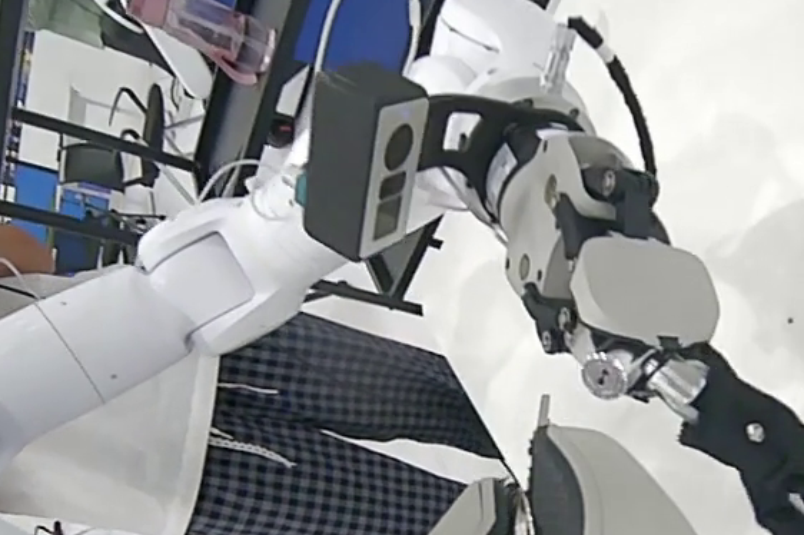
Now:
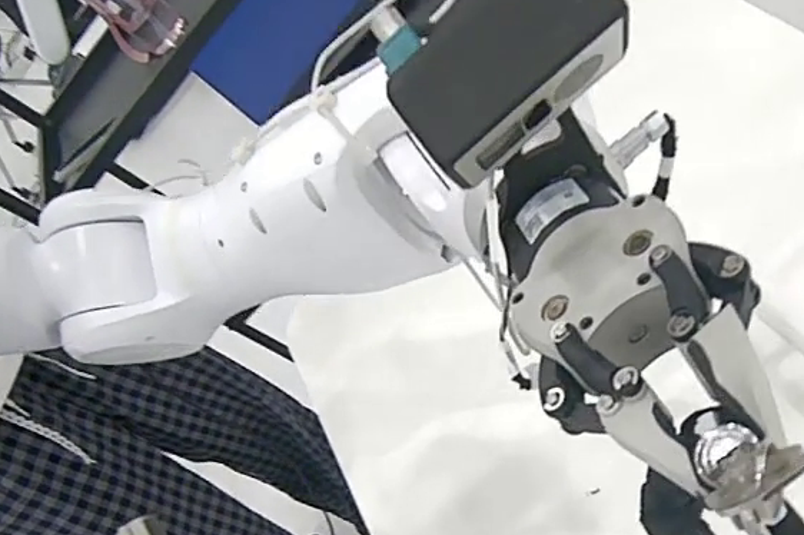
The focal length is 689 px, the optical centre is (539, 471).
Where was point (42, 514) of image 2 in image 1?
[264, 517]
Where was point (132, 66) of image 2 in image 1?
[245, 89]
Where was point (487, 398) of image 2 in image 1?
hidden
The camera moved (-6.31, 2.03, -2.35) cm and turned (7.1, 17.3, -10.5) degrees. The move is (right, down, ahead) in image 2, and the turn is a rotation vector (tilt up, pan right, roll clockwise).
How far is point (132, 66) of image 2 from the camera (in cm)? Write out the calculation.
Same point in image 1: (245, 89)
Lens distortion: too large to triangulate
Depth ≈ 96.7 cm
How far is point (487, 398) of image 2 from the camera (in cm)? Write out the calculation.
Same point in image 1: hidden, so can't triangulate
Depth ≈ 65.2 cm
